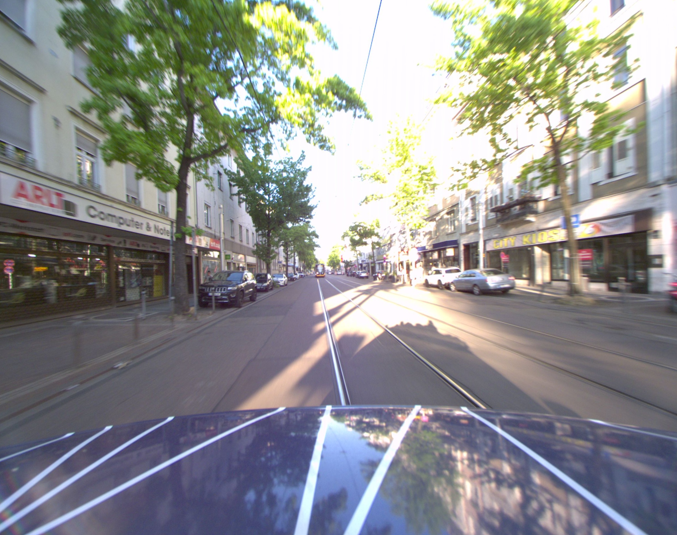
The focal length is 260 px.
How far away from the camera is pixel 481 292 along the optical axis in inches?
570

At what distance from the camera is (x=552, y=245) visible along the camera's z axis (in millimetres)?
15776

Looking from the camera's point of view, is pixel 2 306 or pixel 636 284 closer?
pixel 2 306

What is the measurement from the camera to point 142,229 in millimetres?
10802

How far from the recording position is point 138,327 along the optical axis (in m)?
8.15

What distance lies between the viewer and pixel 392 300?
1400cm

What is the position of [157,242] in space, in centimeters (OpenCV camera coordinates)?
(-890, -123, 1262)

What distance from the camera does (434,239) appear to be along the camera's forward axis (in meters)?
31.4

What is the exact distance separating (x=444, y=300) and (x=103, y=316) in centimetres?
1505

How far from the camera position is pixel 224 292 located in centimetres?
1154

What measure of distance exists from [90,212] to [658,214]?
68.9 ft

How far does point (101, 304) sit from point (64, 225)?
4.15 meters

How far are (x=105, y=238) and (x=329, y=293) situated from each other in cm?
1284

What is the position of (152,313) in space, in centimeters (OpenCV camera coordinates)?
(-777, 193, 1061)

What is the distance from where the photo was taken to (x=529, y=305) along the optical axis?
11.4 m

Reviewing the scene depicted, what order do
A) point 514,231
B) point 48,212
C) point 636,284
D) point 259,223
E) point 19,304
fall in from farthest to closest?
1. point 259,223
2. point 514,231
3. point 636,284
4. point 19,304
5. point 48,212

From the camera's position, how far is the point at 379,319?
29.0ft

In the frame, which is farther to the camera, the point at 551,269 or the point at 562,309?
the point at 551,269

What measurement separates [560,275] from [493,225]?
236 inches

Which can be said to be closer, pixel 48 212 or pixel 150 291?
pixel 48 212

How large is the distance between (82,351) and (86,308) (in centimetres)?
587

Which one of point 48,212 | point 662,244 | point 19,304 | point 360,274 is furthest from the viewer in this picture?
point 360,274

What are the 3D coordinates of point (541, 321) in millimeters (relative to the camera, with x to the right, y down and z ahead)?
(5975, 1603, 7976)
